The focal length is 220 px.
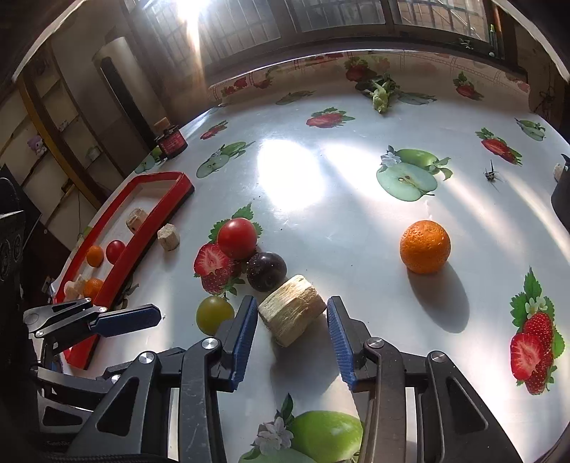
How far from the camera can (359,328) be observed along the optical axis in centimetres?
8.9

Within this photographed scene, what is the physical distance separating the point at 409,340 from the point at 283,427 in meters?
0.09

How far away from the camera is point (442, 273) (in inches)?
4.79

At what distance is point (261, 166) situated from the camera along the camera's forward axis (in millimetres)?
255

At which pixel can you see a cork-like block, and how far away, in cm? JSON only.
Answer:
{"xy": [292, 310], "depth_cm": 11.5}

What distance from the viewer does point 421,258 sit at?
0.372 ft

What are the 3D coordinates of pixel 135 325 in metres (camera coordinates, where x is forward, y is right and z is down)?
(0.127, -0.117, 0.060)

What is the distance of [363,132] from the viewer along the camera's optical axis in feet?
0.81

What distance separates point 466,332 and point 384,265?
7.5 cm

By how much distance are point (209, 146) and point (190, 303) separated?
317 mm

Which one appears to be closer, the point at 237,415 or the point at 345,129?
the point at 237,415

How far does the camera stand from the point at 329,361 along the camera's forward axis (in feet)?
0.37

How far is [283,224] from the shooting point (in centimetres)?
18.7

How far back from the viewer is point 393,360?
0.216ft

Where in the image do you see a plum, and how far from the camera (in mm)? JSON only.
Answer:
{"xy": [266, 271], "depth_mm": 140}

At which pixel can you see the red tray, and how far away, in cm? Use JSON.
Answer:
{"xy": [157, 221], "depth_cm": 22.9}

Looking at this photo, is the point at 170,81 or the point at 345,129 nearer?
the point at 345,129

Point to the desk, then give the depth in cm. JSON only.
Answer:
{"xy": [321, 214], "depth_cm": 18.2}

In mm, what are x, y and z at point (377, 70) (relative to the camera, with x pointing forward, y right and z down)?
(359, 200, -406)

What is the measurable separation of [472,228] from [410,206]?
0.06 metres

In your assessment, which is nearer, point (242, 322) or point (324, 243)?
point (242, 322)
